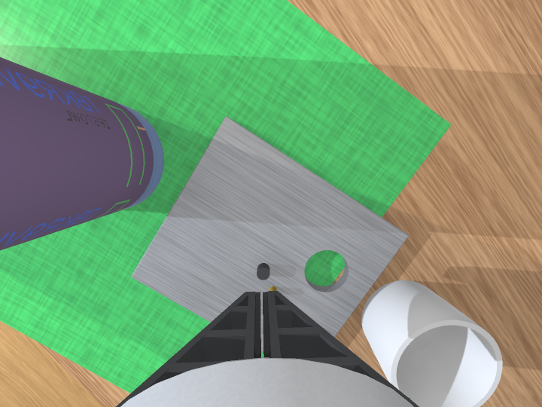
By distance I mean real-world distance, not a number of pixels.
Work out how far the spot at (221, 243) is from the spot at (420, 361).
approx. 14.4 centimeters
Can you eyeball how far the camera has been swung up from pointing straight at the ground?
approx. 9°
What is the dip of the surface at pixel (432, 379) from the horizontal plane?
approx. 89°
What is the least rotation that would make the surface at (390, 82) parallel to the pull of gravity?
approx. 88°
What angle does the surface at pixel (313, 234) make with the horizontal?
approx. 0°
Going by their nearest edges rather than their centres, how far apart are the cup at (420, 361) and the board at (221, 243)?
approx. 0.7 centimeters
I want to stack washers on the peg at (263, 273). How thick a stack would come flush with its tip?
approx. 0.7 centimeters
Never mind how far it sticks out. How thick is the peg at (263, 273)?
approx. 0.8 centimeters
